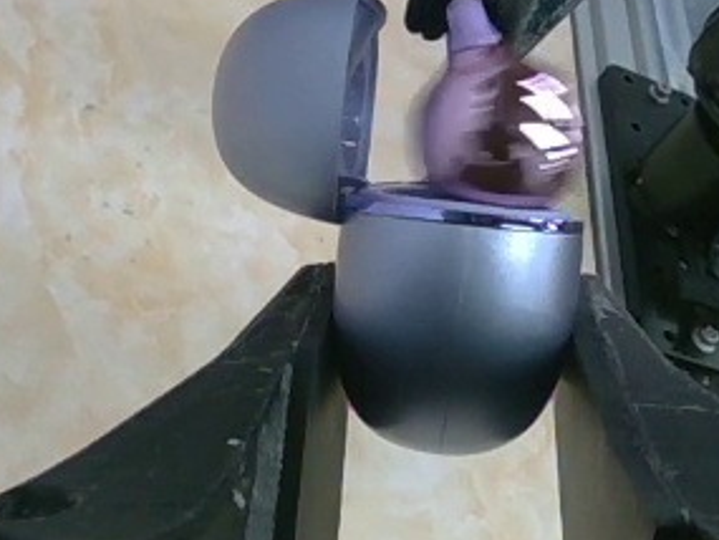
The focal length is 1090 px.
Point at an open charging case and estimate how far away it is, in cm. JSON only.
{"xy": [460, 314], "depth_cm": 11.0}
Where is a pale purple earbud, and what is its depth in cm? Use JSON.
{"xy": [500, 122], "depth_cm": 11.6}
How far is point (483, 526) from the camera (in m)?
0.409
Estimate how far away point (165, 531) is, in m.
0.062
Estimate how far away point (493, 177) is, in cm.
11.4
